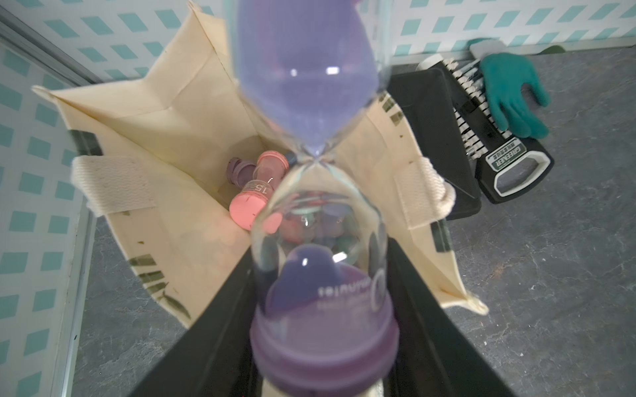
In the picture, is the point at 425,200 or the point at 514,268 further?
the point at 514,268

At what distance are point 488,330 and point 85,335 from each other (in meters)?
0.618

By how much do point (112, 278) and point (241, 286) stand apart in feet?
1.554

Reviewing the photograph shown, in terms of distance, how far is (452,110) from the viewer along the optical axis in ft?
1.255

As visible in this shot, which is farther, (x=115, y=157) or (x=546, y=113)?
(x=546, y=113)

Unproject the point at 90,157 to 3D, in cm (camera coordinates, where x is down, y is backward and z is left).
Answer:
(-2.0, -13.8, 14.1)

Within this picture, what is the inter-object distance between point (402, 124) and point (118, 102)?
19.7 cm

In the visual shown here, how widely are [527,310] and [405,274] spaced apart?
425 mm

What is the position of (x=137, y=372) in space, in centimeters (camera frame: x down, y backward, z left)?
(24.8, -32.4, 26.4)

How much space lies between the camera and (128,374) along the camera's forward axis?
12.74 inches

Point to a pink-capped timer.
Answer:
[256,187]

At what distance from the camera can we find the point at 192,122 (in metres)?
0.219

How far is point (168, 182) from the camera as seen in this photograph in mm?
188

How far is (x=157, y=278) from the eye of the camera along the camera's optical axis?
5.41 inches

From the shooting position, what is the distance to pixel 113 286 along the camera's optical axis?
37.8 cm

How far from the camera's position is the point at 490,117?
416 millimetres

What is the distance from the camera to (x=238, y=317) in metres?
0.062

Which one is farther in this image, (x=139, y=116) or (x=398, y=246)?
(x=139, y=116)
